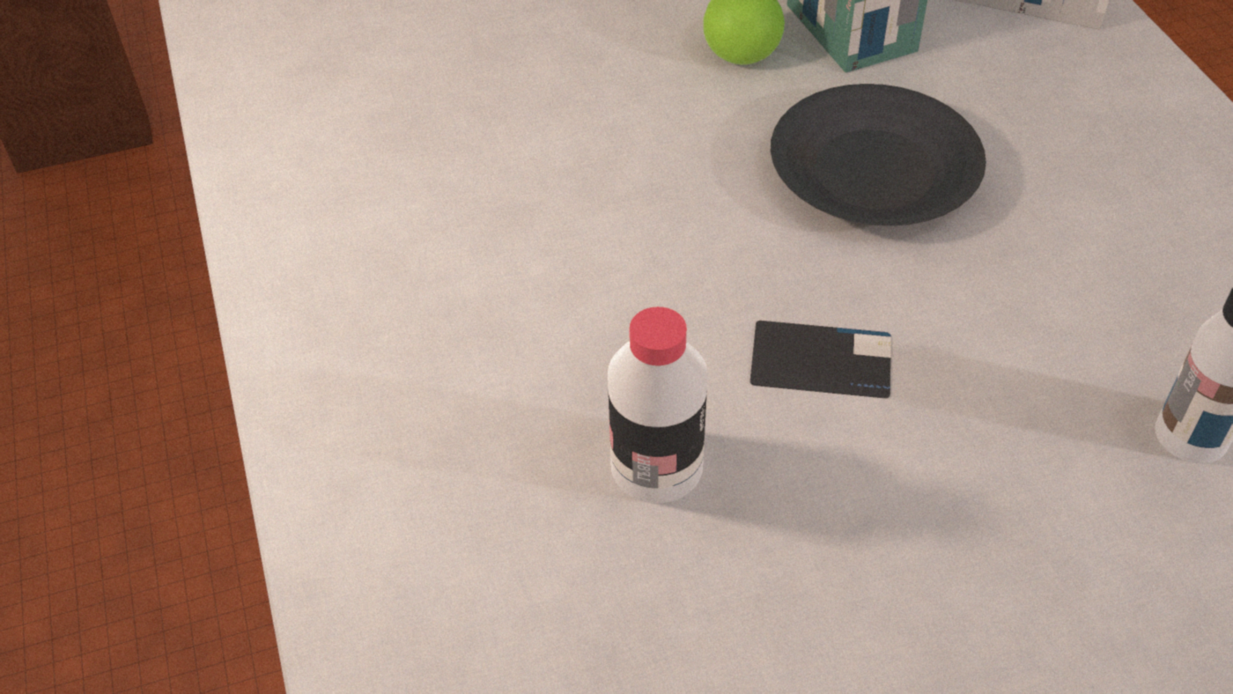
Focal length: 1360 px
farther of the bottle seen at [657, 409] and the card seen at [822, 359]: the card
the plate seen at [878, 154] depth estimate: 97.0 centimetres
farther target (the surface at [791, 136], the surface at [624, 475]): the surface at [791, 136]
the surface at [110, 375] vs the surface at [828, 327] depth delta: 108.5 centimetres
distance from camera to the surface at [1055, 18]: 107.3 centimetres
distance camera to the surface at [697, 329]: 87.0 centimetres
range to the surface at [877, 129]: 98.7 centimetres
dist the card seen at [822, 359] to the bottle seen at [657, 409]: 17.2 centimetres
